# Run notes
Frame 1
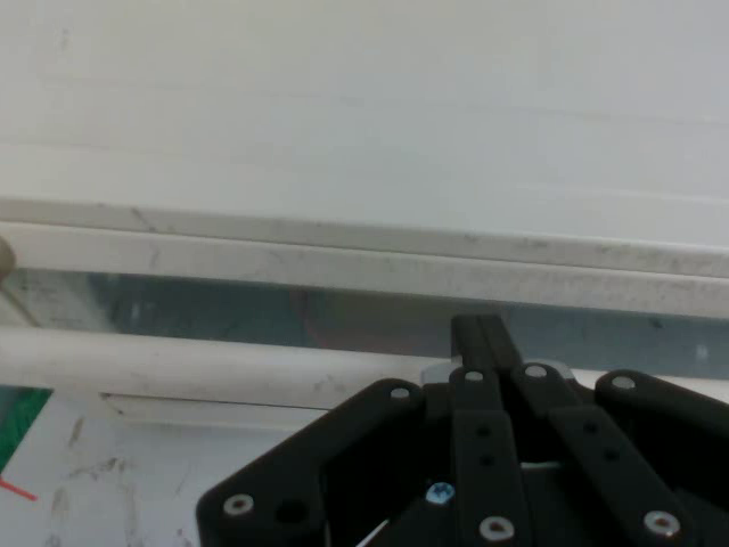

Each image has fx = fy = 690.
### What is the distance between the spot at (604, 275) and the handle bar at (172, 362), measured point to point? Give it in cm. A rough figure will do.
It's about 15 centimeters.

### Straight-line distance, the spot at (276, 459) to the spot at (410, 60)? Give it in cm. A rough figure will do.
approx 19 centimeters

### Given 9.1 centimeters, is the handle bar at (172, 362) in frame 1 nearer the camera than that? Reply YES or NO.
NO

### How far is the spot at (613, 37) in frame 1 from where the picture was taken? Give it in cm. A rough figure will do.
27 centimeters.

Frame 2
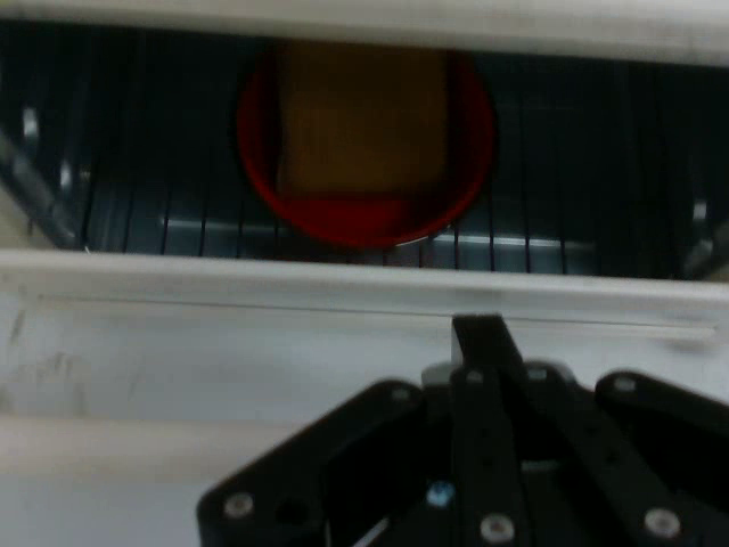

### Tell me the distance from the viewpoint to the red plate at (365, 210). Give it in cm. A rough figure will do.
I'd estimate 45 centimeters.

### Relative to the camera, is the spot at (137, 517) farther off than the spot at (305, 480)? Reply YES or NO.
YES

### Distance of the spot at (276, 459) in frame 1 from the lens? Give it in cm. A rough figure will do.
It's roughly 12 centimeters from the lens.

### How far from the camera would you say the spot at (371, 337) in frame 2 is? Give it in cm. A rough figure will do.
Roughly 49 centimeters.

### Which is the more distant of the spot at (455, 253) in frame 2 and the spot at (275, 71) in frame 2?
The spot at (455, 253) in frame 2 lies farther out.

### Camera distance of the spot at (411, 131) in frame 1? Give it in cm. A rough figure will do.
25 centimeters.

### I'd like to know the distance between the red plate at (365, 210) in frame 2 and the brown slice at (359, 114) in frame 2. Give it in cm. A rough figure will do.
About 6 centimeters apart.

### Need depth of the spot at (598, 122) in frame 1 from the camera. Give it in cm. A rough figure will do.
It's roughly 25 centimeters from the lens.

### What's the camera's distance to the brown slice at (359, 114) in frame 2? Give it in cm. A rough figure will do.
That's 43 centimeters.

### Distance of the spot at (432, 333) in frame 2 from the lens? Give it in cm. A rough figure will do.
I'd say 49 centimeters.

